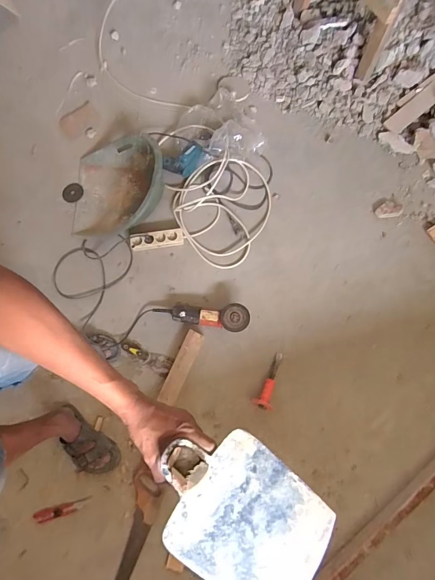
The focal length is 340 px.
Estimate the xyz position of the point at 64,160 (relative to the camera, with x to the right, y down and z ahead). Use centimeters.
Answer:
(-67.9, -57.3, 152.7)

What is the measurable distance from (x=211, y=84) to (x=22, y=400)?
155.4 cm

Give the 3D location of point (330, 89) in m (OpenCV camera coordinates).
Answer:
(0.504, -0.893, 1.530)

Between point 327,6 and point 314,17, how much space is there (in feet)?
0.305

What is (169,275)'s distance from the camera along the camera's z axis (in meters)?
1.323

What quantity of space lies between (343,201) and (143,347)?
3.209ft

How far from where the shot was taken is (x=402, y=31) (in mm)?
1496

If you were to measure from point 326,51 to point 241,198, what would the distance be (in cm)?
81.6

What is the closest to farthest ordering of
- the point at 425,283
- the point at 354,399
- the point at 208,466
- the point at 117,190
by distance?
the point at 208,466 → the point at 354,399 → the point at 425,283 → the point at 117,190

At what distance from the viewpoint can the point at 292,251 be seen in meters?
1.337

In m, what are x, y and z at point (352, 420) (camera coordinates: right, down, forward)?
(0.450, 0.435, 1.148)

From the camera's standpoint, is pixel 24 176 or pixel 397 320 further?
pixel 24 176

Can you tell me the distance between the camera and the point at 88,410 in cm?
116.2

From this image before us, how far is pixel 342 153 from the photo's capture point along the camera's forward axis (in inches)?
58.17

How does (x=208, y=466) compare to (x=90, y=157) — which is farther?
(x=90, y=157)

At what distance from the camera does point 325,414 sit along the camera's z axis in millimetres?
1166

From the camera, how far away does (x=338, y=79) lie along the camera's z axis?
153.0 centimetres

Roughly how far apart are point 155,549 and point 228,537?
0.785 metres

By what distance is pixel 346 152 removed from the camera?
1481 millimetres

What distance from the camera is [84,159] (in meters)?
1.495

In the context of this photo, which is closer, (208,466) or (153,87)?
(208,466)

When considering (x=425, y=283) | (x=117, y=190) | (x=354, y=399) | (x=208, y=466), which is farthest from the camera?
(x=117, y=190)

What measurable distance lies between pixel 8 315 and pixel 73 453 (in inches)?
34.99
